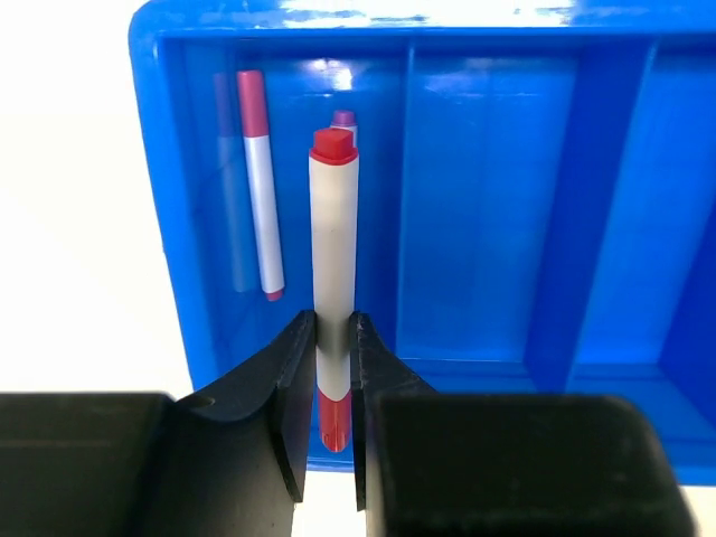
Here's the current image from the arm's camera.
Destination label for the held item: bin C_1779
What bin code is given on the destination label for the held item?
C_1779
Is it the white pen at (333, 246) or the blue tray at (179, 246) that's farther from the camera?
the blue tray
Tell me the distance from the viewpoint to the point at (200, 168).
6.8 inches
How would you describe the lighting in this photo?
The lighting is bright, with a washed-out white background and shiny reflections.
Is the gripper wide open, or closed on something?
Closed on something
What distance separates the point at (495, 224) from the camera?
9.4 inches
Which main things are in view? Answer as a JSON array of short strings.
["blue compartment tray", "marker with red cap", "marker with pink cap", "partly hidden marker with purple end", "black gripper fingers"]
